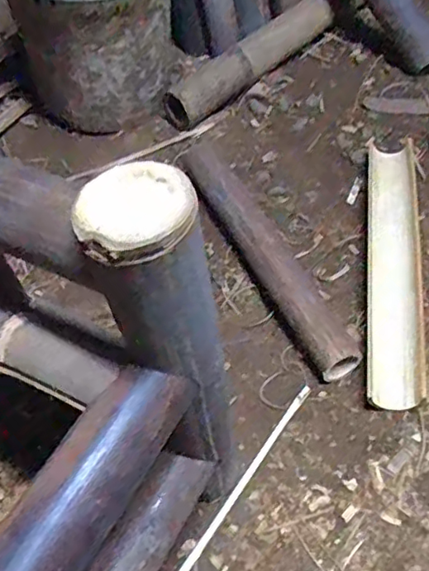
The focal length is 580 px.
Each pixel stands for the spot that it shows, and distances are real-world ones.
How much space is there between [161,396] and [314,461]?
1.196 ft

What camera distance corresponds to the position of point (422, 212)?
0.922 metres

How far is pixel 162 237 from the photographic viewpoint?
0.328 metres

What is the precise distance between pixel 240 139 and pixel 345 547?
71.4cm

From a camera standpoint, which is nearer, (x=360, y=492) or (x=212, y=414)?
(x=212, y=414)

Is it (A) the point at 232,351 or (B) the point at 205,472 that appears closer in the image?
(B) the point at 205,472

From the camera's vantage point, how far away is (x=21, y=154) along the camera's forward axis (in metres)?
1.162

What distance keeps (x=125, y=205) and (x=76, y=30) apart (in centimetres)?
73.1

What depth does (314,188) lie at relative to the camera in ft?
3.331

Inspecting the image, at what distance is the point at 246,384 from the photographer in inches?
31.22

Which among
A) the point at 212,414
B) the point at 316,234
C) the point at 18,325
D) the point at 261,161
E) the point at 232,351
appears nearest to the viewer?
the point at 18,325

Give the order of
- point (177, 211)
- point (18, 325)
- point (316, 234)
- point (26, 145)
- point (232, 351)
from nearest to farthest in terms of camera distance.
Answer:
1. point (177, 211)
2. point (18, 325)
3. point (232, 351)
4. point (316, 234)
5. point (26, 145)

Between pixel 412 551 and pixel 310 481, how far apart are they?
140 millimetres

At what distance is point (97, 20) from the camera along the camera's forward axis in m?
0.934

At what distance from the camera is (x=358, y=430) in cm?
74.5

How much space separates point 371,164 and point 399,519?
57.5 cm

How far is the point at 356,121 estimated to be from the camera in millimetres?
1073

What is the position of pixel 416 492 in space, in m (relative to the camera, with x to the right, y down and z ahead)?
(0.241, 0.248, 0.674)

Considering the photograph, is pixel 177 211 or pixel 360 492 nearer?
pixel 177 211

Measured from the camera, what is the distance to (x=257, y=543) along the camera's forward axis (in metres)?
0.662

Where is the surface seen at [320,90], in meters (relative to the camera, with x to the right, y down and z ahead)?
(0.203, -0.372, 1.128)

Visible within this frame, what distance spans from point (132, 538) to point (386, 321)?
1.438 ft

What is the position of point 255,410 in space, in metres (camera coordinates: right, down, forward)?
(0.055, 0.168, 0.775)
